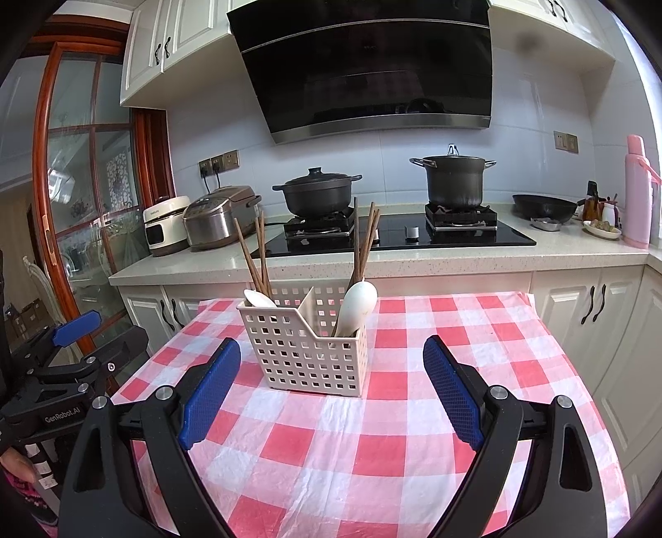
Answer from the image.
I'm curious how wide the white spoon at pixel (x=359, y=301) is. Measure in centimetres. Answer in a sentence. The real width of the white spoon at pixel (x=359, y=301) is roughly 3.1 cm.
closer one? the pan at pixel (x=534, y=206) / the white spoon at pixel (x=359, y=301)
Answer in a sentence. Of the pan at pixel (x=534, y=206) and the white spoon at pixel (x=359, y=301), the one in front from the camera's view is the white spoon.
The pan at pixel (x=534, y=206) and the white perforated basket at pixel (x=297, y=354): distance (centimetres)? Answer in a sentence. The Euclidean distance from the pan at pixel (x=534, y=206) to the white perforated basket at pixel (x=297, y=354) measures 97.2 cm.
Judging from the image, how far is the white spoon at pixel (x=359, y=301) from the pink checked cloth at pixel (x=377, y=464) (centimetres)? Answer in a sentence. The estimated distance from the pink checked cloth at pixel (x=377, y=464) to the white spoon at pixel (x=359, y=301) is 18.9 cm.
